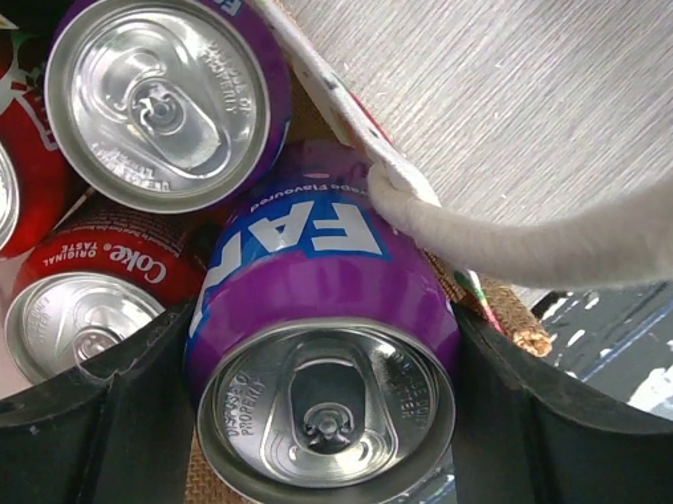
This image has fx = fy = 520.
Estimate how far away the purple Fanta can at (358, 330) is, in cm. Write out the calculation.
Real span ≈ 5.8 cm
Endpoints: (192, 319), (458, 337)
Span in the image = √((458 − 192)² + (337 − 319)²) = 267 px
Distance = focal length × real span / span in the image = 520 × 5.8 / 267 = 11.3 cm
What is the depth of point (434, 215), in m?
0.104
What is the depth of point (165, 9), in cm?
12.2
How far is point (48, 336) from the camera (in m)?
0.154
